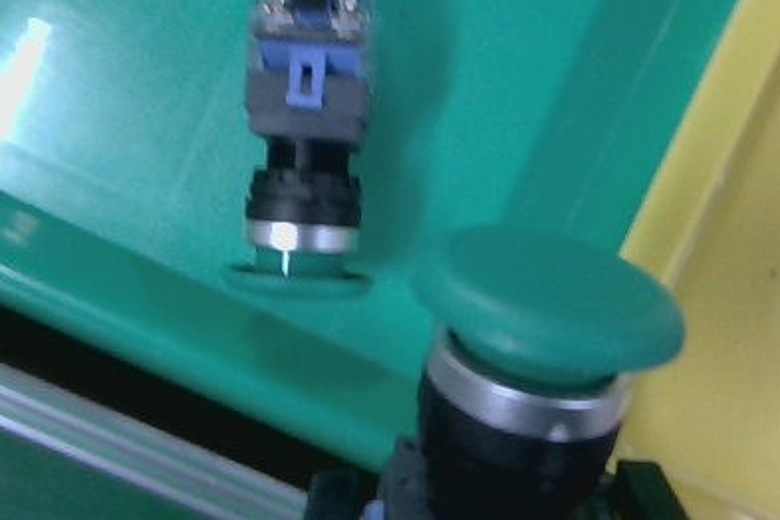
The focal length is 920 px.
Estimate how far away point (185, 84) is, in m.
0.257
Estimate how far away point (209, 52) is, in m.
0.256
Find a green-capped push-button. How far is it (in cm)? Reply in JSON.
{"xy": [560, 316], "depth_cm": 12.9}
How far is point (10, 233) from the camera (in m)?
0.247
